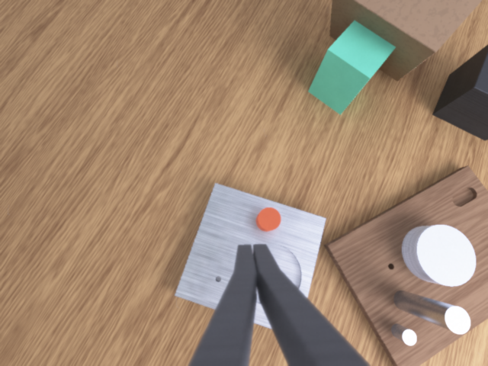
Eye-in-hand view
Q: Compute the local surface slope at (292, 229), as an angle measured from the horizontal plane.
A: 0°
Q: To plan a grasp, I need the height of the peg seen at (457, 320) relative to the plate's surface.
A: 5.6 cm
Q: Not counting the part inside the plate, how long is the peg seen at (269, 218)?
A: 2.5 cm
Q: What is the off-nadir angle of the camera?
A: 14°
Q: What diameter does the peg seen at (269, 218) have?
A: 2.0 cm
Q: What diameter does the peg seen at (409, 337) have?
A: 1.2 cm
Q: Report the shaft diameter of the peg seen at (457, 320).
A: 1.7 cm
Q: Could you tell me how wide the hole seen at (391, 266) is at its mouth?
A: 0.6 cm
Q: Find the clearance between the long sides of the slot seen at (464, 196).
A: 1.3 cm
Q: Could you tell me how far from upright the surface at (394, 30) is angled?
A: 30°
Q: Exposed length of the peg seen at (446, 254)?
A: 2.0 cm
